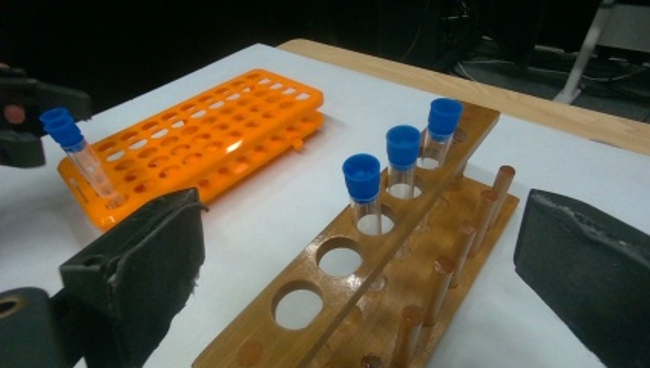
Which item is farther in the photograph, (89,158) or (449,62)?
(449,62)

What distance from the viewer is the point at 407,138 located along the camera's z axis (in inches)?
6.32

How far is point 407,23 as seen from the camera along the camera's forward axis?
145.8cm

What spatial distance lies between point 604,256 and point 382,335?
157mm

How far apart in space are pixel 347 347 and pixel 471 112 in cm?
17.9

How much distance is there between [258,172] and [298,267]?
204 millimetres

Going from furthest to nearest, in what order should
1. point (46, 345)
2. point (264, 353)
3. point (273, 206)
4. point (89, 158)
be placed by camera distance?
point (273, 206), point (89, 158), point (264, 353), point (46, 345)

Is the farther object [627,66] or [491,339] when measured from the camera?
[627,66]

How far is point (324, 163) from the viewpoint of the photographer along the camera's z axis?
1.141 ft

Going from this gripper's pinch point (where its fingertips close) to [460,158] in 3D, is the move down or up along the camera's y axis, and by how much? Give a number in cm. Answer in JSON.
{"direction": "up", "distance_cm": 2.2}

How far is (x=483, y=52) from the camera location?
6.404ft

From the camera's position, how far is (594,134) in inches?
14.60

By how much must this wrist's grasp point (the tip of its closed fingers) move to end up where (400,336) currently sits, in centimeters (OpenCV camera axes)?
(2.8, 6.7, 4.7)

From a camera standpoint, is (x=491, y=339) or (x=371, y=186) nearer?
(x=371, y=186)

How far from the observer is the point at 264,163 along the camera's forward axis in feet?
1.102

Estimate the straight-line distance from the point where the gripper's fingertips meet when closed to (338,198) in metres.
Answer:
0.196

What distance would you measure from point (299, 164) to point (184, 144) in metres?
0.113

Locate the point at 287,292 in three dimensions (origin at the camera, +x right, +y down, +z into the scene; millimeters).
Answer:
(-17, 50, 155)

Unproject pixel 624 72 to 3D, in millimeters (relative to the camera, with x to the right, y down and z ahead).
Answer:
(1428, -526, 1575)

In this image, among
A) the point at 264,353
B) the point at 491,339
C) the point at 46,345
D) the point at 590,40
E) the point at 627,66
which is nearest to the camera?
the point at 46,345

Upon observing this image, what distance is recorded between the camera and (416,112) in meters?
0.401

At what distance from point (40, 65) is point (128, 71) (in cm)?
21.7

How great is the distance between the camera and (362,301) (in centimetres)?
21.6

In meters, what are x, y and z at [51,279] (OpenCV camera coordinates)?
(-0.224, 0.079, 0.271)

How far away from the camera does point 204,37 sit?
47.44 inches

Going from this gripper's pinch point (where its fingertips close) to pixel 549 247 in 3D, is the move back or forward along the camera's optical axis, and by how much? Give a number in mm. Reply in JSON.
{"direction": "back", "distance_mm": 37}

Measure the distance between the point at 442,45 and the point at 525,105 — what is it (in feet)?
4.542
